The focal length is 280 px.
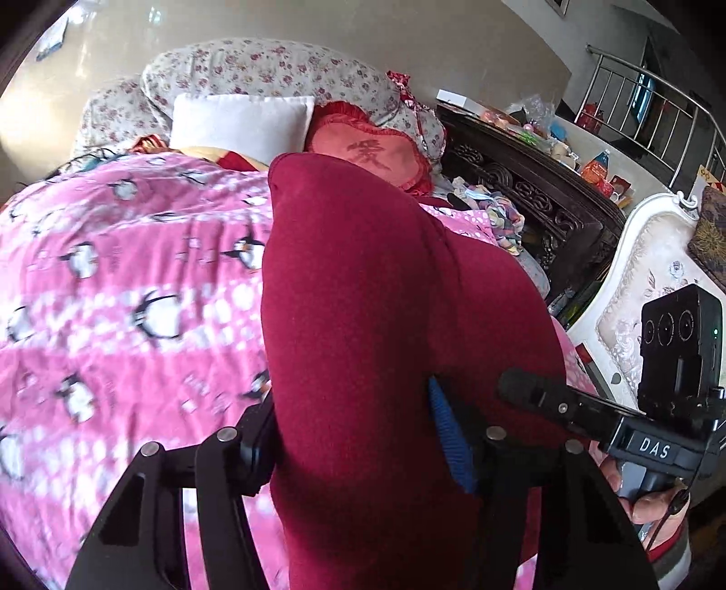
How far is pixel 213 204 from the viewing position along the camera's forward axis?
1.063 ft

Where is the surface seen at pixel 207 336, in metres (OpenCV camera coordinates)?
(-0.130, 0.026, 0.210)

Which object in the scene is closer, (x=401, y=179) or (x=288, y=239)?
(x=288, y=239)

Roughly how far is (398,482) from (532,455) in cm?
4.9

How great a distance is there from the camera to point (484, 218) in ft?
2.106

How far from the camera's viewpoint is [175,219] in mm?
239

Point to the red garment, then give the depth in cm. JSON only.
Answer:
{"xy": [386, 295], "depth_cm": 11.7}

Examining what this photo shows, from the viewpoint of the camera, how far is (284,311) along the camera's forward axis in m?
0.106

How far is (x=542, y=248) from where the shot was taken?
32.10 inches

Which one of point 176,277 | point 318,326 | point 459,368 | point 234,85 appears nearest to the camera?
point 318,326

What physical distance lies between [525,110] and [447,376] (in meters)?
1.600

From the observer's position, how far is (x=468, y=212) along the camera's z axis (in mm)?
667

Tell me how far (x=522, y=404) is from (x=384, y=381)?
8.0 cm

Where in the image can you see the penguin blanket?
(113,295)

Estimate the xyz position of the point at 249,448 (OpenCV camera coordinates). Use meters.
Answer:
(-0.033, 0.042, 0.070)

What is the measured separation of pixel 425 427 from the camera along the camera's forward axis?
104 millimetres

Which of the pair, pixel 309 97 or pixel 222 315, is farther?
pixel 309 97

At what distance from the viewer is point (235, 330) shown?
220 millimetres

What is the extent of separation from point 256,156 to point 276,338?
64.5 centimetres
